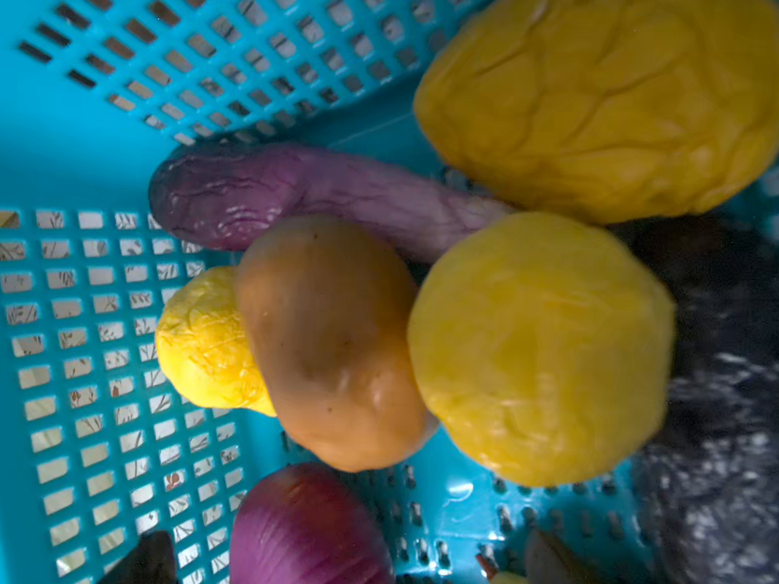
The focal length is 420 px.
Query: If a loop walks image rows from top to bottom, which of the purple onion at (307, 579) or the purple eggplant at (295, 191) does it hit last?
Result: the purple onion
Query: Turn the image upside down: which of the purple eggplant at (295, 191) or the purple onion at (307, 579) would now appear higher?
Result: the purple onion
